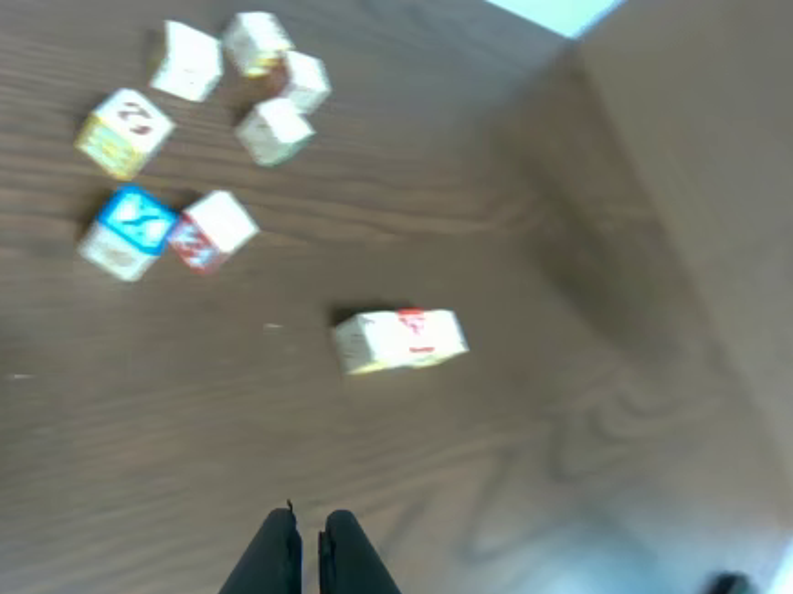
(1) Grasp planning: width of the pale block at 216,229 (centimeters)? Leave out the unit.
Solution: 4.3
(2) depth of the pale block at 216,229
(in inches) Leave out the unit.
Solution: 12.5
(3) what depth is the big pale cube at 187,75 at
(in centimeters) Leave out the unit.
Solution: 36.2
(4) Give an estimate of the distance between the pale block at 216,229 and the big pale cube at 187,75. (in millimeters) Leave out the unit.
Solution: 113
